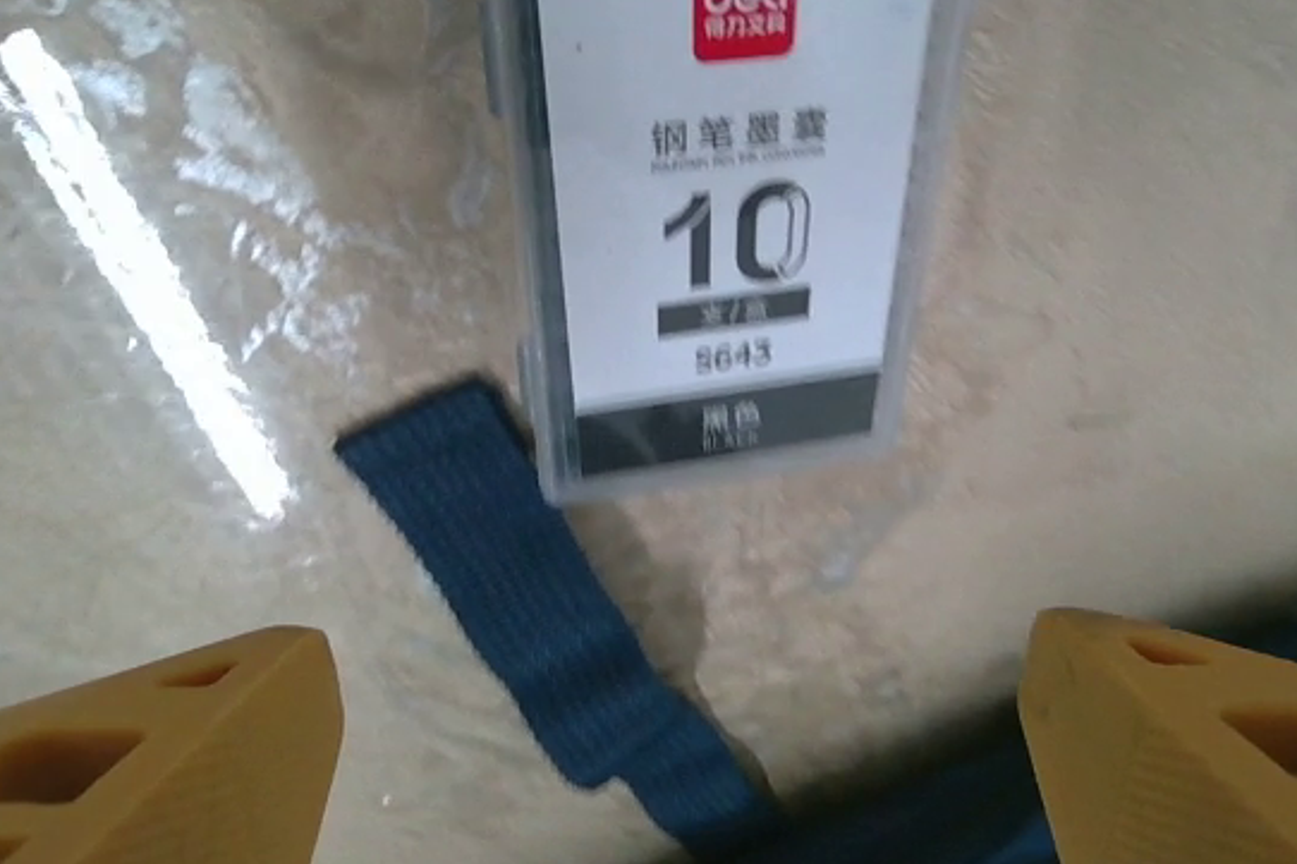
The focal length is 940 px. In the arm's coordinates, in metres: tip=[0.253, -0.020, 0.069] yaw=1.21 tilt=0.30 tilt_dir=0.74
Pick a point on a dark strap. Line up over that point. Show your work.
Dark strap: pixel (446, 467)
Where the gripper would land: (596, 400)
Gap right in the picture ≈ -0.021 m
Gap up in the picture ≈ -0.014 m
Picture right, in the arm's axes = (cos(yaw), sin(yaw)) = (cos(1.21), sin(1.21)) = (0.353, 0.936)
Picture up, in the arm's axes = (-sin(yaw), cos(yaw)) = (-0.936, 0.353)
Move = gap right × picture right + gap up × picture up = -0.021 × (0.353, 0.936) + (-0.014) × (-0.936, 0.353) = (0.006, -0.025) m
New position = tip + move = (0.253, -0.020) + (0.006, -0.025) = (0.259, -0.045) m
Distance to move = √(0.006² + (-0.025)²) = 0.026 m
Lined up already (within 0.02 m)? 0.026 ≥ 0.02, so no
